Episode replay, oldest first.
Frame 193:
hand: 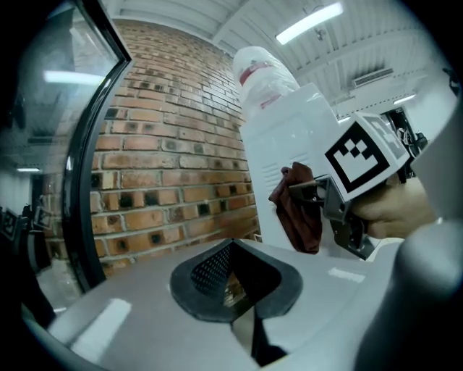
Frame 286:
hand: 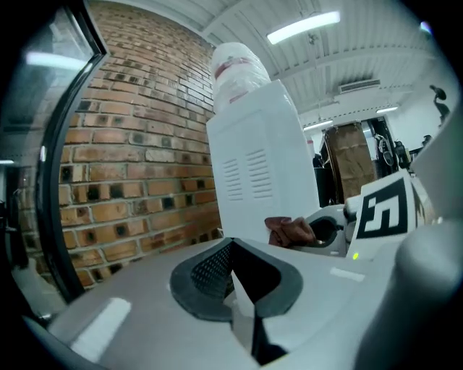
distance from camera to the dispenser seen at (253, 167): 26.5 cm
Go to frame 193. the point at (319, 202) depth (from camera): 14.1 cm
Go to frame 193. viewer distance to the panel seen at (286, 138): 25.5 cm
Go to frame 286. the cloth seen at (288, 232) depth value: 15.4 cm
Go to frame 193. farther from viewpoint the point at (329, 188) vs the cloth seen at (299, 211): The cloth seen at (299, 211)
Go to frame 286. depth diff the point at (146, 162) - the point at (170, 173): -6.8 cm
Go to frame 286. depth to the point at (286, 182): 21.9 cm
